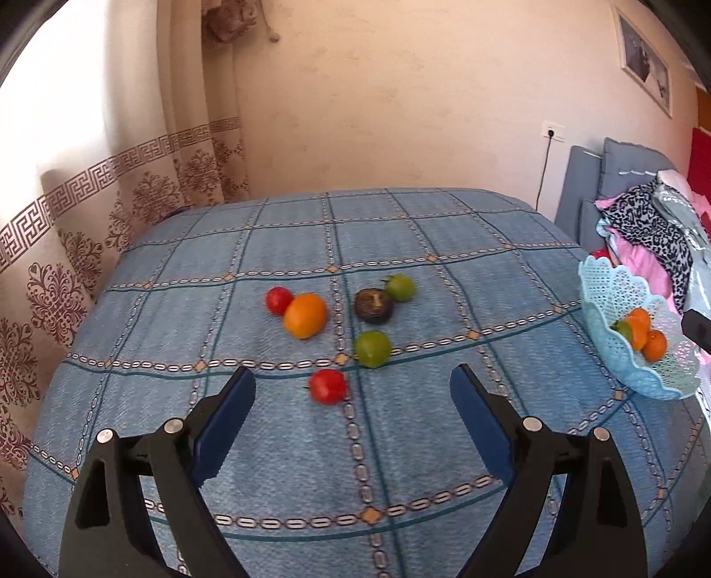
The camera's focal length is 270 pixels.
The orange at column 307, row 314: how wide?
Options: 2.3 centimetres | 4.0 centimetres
4.0 centimetres
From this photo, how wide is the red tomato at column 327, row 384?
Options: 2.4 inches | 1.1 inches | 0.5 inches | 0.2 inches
1.1 inches
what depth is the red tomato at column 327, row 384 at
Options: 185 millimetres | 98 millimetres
185 millimetres
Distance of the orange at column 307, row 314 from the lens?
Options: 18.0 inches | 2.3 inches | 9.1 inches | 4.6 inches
9.1 inches
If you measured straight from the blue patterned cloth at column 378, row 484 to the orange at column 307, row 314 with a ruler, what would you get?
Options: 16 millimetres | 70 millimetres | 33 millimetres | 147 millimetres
147 millimetres
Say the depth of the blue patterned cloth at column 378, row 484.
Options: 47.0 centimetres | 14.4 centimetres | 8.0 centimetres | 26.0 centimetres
14.4 centimetres
